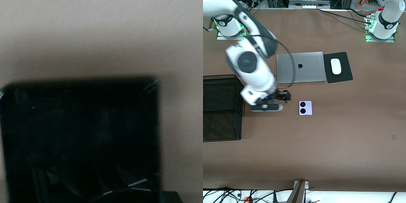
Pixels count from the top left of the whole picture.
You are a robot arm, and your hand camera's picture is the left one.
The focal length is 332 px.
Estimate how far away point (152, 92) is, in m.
0.14
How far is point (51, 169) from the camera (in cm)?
14.6
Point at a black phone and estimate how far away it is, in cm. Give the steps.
Location: (82, 155)
Edge pixels: (6, 181), (160, 174)
Size in the image = sqrt((160 - 6)**2 + (181 - 174)**2) = 154 px
Actual size ~ 6.9 cm
Depth = focal length * actual size / size in the image = 332 * 6.9 / 154 = 14.9 cm
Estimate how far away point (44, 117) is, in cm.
14.2
